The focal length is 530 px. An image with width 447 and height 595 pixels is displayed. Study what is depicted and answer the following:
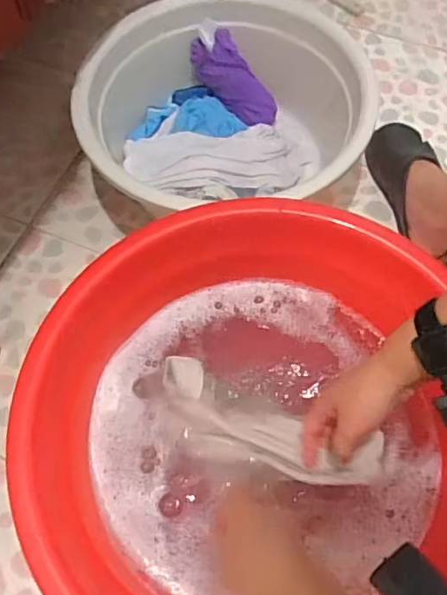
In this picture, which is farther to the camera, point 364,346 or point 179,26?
point 179,26

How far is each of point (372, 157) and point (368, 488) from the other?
444 mm

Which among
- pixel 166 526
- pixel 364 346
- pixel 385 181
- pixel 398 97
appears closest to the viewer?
pixel 166 526

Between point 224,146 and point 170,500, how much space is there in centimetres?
48.6

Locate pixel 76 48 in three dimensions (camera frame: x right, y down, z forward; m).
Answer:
(-0.275, -0.468, 1.006)

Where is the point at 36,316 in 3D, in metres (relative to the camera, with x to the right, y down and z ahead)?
(-0.256, 0.026, 0.732)

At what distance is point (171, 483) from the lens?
55.8 centimetres

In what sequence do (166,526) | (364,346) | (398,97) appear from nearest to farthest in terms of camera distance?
(166,526) → (364,346) → (398,97)

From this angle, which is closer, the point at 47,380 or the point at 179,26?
the point at 47,380

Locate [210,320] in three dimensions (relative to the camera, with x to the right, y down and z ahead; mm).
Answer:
(-15, 28, 641)

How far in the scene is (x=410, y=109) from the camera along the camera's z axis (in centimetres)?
86.1

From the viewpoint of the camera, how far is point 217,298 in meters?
0.651

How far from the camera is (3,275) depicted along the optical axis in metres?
0.756

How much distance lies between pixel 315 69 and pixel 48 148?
0.432 meters

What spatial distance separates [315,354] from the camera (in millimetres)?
623

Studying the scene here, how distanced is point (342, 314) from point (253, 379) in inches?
5.31

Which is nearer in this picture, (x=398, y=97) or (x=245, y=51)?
(x=245, y=51)

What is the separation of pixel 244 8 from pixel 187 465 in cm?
62.7

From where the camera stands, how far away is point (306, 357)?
62.3 centimetres

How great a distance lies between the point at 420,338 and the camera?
414mm

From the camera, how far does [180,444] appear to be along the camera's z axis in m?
0.575

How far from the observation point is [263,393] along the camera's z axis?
0.613 meters

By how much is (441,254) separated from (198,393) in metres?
0.383
